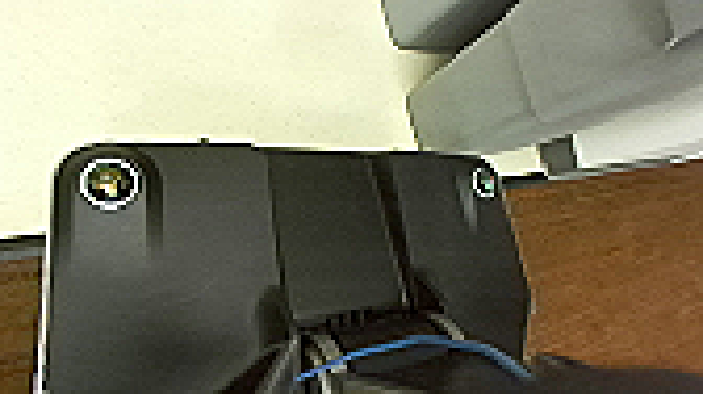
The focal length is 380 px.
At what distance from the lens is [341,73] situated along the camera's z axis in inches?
35.84

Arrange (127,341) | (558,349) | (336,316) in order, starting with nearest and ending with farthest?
(127,341) < (336,316) < (558,349)

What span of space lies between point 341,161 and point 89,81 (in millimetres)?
467

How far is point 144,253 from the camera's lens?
40.9 cm

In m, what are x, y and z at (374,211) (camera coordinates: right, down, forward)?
(0.036, 0.022, 0.576)

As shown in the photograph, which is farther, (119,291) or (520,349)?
(520,349)

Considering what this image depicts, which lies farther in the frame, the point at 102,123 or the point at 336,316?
the point at 102,123

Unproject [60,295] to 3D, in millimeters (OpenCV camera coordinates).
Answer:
(-283, 96, 370)

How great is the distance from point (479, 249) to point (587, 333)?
84.1 centimetres

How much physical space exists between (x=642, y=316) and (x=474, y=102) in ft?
3.594

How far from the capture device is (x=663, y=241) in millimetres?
1505

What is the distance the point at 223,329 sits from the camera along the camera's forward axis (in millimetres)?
416

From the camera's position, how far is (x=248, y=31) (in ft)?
2.704

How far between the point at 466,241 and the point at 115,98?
651mm

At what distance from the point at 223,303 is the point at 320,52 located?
0.662 meters

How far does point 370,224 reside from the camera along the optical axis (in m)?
0.565

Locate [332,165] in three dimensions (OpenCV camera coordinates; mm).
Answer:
(-28, -48, 579)

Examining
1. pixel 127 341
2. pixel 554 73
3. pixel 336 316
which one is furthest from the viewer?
pixel 554 73

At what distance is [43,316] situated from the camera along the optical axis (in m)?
0.359

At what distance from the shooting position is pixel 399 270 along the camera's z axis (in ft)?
1.796

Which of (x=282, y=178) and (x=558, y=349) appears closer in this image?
(x=282, y=178)

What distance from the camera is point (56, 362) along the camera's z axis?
358 millimetres

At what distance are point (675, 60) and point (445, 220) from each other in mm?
372
